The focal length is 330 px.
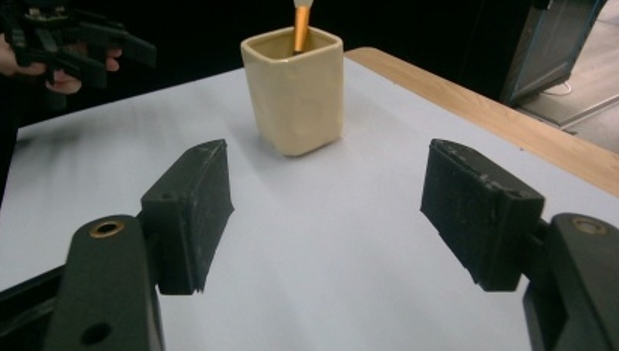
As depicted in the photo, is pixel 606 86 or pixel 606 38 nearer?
pixel 606 86

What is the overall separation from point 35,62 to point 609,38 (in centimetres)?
328.2

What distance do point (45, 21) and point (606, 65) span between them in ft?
8.996

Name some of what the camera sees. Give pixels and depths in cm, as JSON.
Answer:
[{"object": "brush handle", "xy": [301, 24], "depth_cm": 34.2}, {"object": "cup", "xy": [295, 92], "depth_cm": 30.4}]

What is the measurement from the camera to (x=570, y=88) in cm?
180.2

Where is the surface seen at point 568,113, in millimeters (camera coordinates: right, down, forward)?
(1289, -308, 1613)

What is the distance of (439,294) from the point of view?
0.739ft

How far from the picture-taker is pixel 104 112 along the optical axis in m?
0.474

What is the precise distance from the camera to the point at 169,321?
8.86 inches

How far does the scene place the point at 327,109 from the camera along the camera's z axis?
0.335m

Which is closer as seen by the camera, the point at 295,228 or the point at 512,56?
the point at 295,228

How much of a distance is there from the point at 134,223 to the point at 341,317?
0.592 ft

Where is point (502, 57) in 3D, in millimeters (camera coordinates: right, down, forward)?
(810, -494, 1363)

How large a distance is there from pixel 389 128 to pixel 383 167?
0.246ft

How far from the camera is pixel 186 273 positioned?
0.077m

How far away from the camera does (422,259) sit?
0.248m

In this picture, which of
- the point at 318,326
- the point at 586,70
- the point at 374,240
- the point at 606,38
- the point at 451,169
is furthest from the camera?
the point at 606,38

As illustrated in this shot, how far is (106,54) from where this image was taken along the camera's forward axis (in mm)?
382
